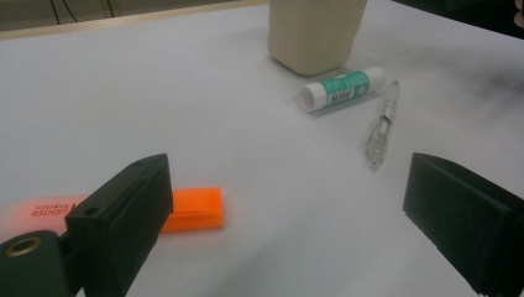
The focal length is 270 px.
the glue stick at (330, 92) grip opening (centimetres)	2.3
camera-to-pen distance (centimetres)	22.2
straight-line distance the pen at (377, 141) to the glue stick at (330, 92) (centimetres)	6.2
